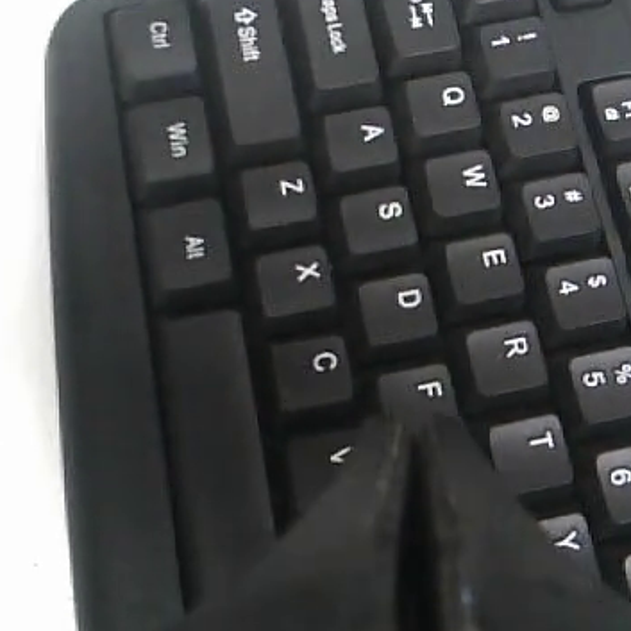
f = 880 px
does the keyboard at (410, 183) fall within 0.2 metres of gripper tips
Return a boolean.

True

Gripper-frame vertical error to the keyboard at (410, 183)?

Up by 0.028 metres

